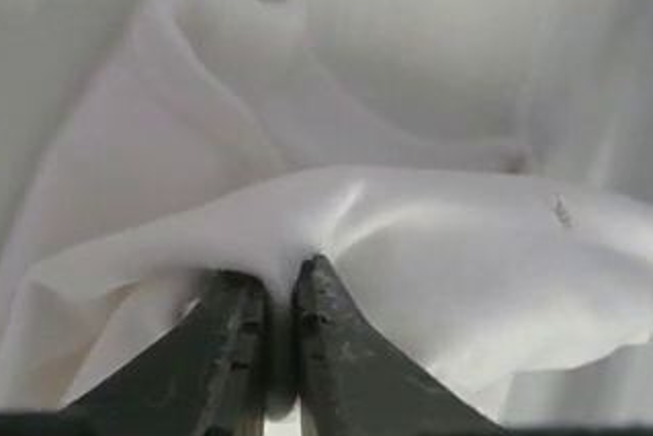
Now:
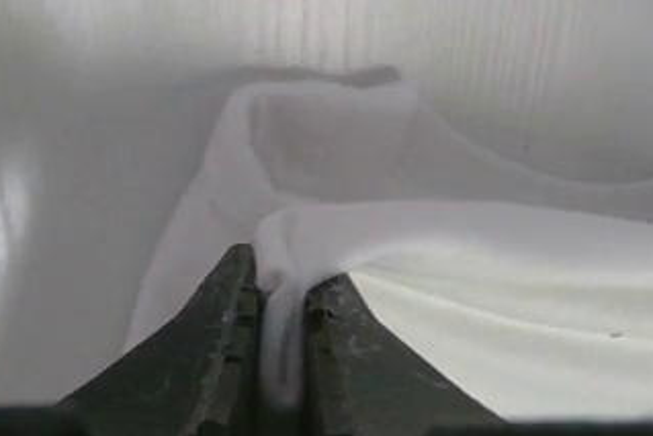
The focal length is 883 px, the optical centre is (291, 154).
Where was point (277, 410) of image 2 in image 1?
moved
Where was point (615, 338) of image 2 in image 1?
out of view
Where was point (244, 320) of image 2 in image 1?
on the gripper
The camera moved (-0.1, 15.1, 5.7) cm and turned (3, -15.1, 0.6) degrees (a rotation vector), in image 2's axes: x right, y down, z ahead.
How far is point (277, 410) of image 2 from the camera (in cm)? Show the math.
In image 1: it moved, so can't triangulate
Depth ~ 11.5 cm
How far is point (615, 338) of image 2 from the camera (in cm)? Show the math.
In image 1: out of view, so can't triangulate
Depth ~ 18.6 cm
